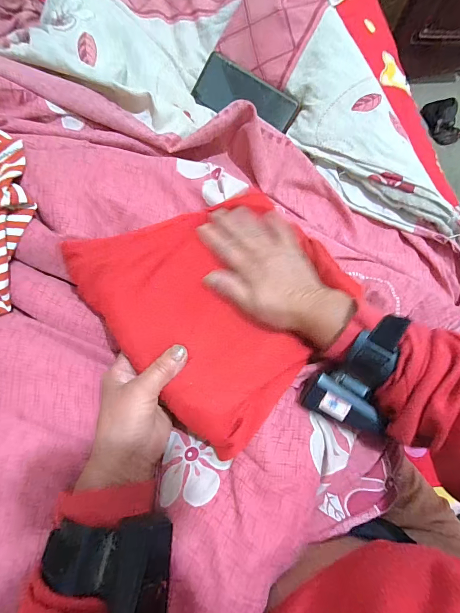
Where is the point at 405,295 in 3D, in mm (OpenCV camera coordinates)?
(208, -13, 377)

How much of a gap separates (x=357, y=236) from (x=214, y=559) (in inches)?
15.33

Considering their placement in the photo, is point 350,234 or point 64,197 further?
point 350,234

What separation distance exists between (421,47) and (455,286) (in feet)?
3.406

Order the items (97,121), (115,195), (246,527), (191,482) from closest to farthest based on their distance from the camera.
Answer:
(246,527) → (191,482) → (115,195) → (97,121)

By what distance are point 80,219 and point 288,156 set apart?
0.287 m

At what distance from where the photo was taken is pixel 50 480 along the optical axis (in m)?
0.245

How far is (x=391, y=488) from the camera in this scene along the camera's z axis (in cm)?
28.8

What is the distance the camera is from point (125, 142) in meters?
0.384

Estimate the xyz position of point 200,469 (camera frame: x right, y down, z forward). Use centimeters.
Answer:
(-2.4, 13.2, 25.6)

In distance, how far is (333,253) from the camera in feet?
1.220

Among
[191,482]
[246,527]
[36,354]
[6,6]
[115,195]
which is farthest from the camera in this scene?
[6,6]

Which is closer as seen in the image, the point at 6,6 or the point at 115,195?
the point at 115,195

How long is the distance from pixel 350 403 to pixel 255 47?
1.671 feet

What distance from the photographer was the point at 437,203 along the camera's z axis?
41.2cm

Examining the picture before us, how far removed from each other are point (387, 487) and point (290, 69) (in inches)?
21.13

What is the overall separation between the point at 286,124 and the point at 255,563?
1.687 ft

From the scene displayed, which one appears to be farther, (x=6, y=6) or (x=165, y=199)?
(x=6, y=6)

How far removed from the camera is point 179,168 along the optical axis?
0.361 metres

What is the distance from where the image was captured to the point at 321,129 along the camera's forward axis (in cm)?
44.2

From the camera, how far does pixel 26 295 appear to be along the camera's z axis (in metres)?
0.294

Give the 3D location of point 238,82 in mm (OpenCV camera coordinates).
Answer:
(13, -339, 480)

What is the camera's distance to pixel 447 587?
0.561 feet
